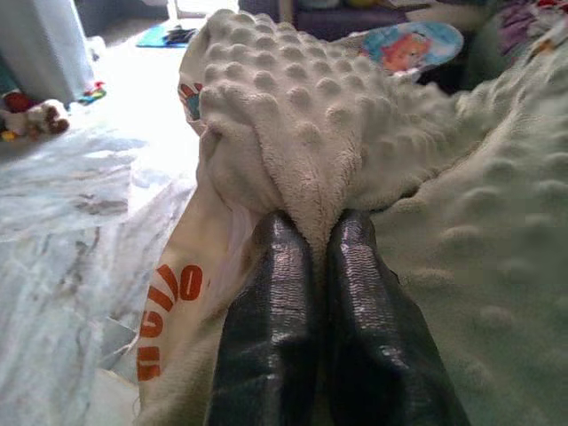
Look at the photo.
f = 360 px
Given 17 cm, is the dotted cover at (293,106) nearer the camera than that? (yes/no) yes
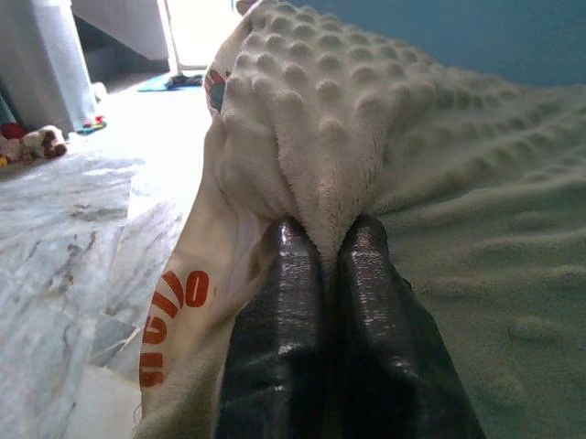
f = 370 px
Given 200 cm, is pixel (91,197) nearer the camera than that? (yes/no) yes
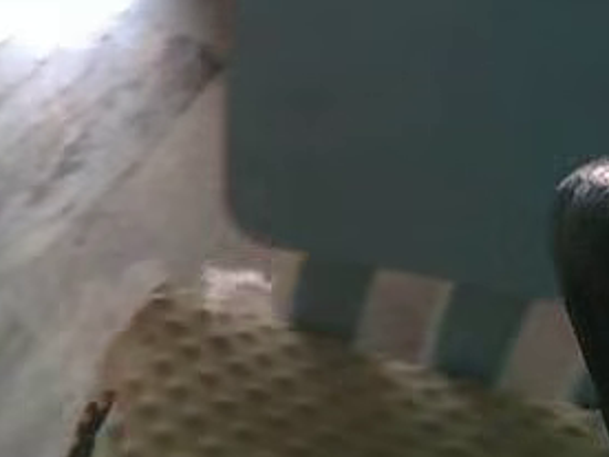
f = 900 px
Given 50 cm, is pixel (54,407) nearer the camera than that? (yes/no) no
